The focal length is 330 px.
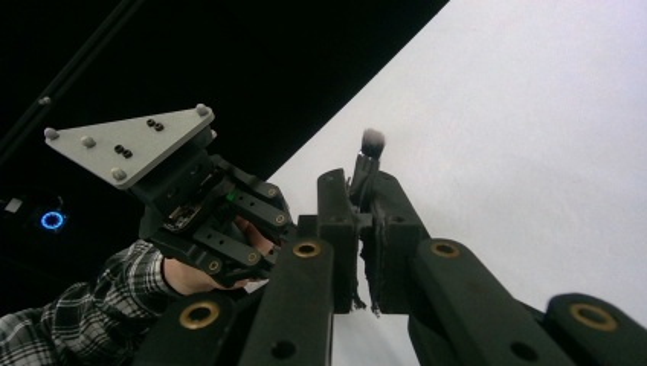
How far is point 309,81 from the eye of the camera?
982mm

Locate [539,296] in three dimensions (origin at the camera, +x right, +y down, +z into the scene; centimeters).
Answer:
(12.6, 6.6, 19.1)

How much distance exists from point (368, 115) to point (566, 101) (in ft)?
0.760

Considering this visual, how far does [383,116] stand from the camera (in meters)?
0.419

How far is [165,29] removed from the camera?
797 millimetres

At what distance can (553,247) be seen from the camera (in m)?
0.202

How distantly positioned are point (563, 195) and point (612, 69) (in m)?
0.115

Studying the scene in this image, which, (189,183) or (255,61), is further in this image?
(255,61)

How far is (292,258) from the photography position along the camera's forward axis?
6.8cm

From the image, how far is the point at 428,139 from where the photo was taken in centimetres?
33.9

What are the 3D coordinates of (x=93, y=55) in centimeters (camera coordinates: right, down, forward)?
(-53.6, -29.8, 77.1)

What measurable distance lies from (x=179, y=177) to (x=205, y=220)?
32 mm

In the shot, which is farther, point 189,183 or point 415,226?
point 189,183

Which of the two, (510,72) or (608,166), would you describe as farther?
(510,72)

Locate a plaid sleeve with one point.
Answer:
[84, 316]

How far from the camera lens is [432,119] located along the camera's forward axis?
0.352 m

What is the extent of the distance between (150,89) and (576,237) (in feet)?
3.004

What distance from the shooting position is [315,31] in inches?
36.38
